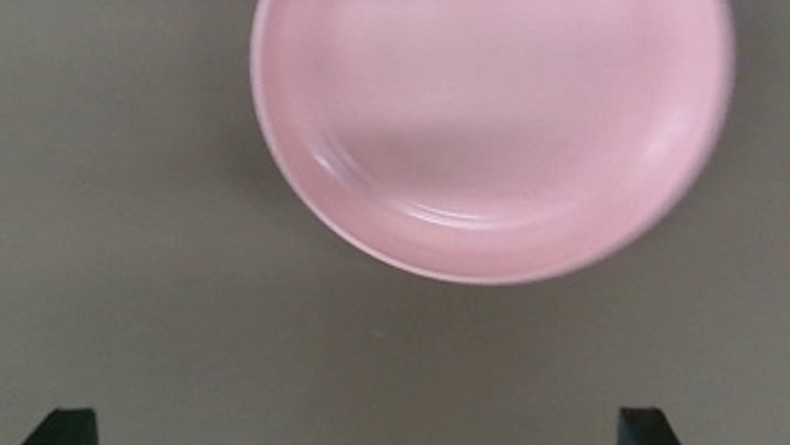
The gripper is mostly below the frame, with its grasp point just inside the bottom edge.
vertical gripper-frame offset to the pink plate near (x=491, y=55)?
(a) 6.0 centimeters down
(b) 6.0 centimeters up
(b) 6.0 centimeters up
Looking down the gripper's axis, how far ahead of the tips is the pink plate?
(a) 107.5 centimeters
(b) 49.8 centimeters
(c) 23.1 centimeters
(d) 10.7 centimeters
(c) 23.1 centimeters
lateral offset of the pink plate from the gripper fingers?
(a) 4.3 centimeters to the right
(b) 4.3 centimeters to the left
(a) 4.3 centimeters to the right
